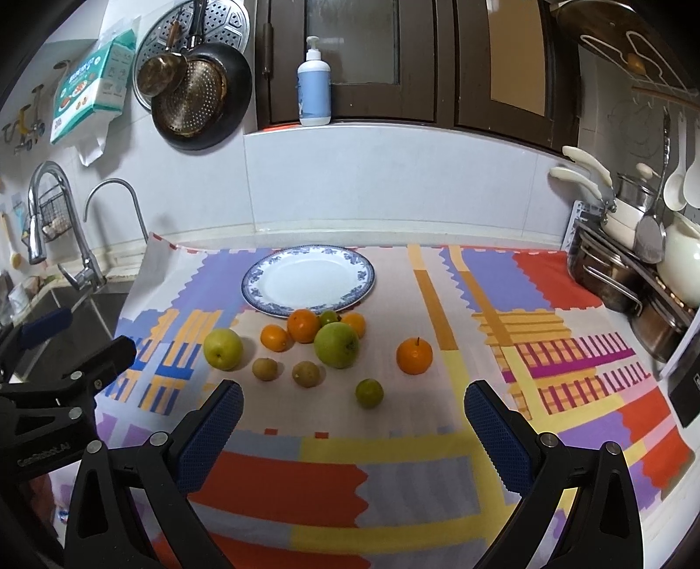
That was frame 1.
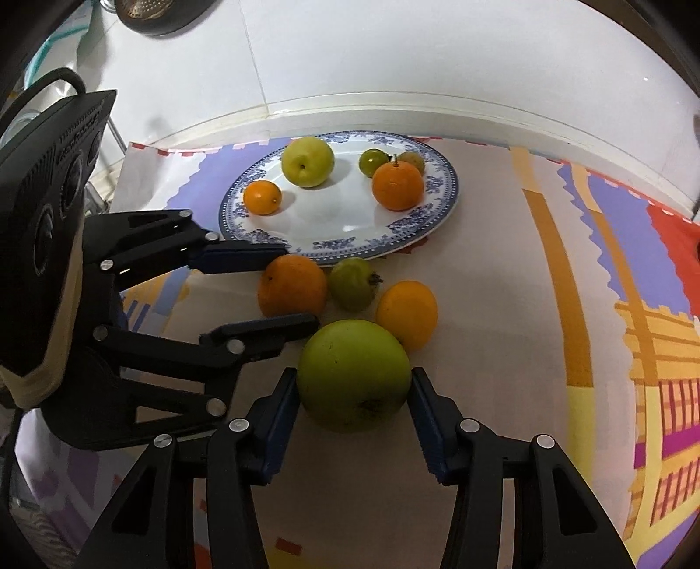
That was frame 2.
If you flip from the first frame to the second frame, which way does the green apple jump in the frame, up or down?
up

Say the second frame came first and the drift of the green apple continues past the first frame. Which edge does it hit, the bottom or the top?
the bottom

